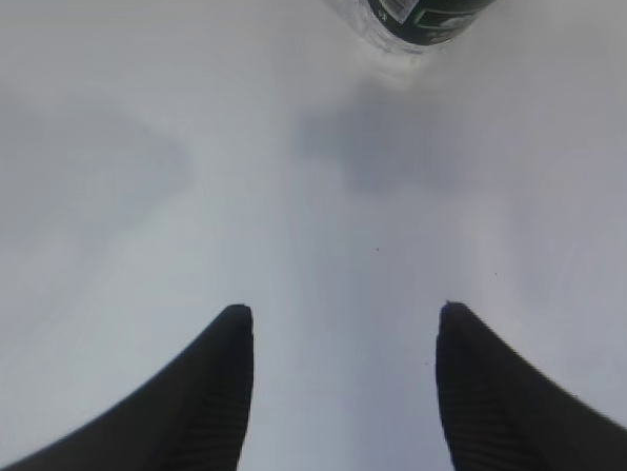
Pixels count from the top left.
gripper lateral delta to the bottle @ 426,6: 3.4 cm to the right.
the bottle @ 426,6 depth from viewpoint: 21.6 cm.
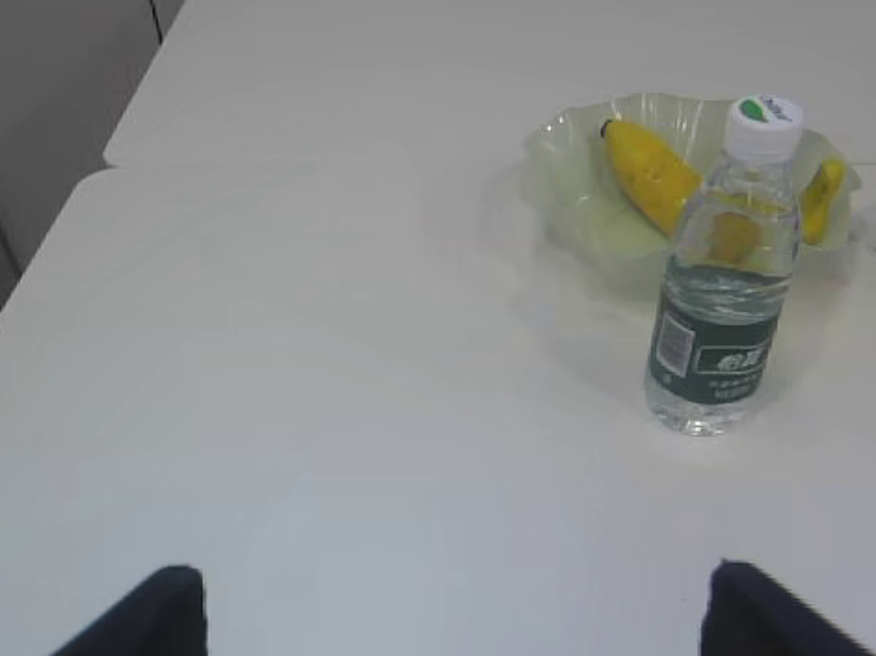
gripper lateral delta to the bottle @ 735,244: 13.4 cm to the right.
the bottle @ 735,244 depth from viewpoint: 42.3 cm.
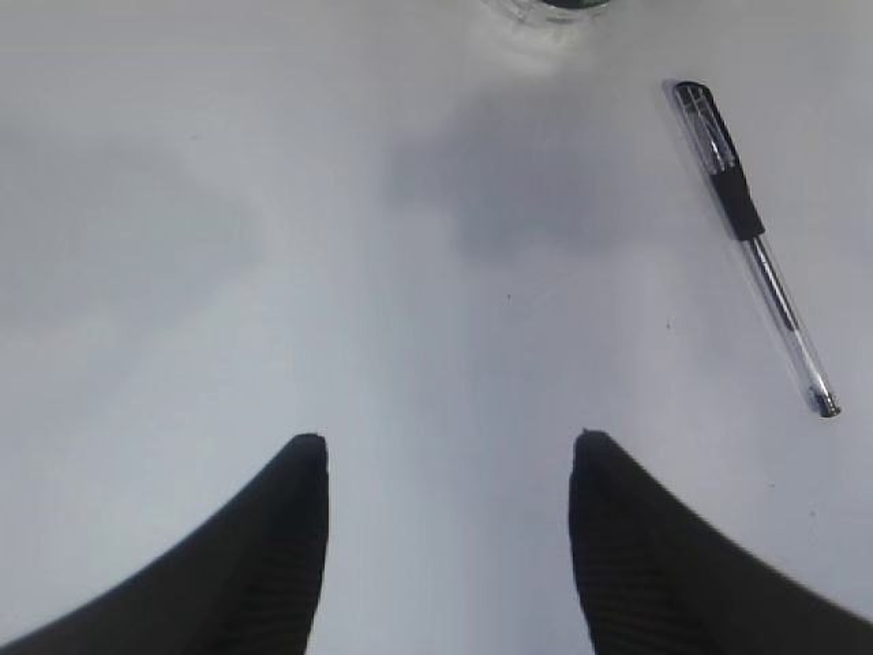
gripper lateral delta to the pen @ 707,130: 10.4 cm to the right.
the pen @ 707,130 depth from viewpoint: 26.9 cm.
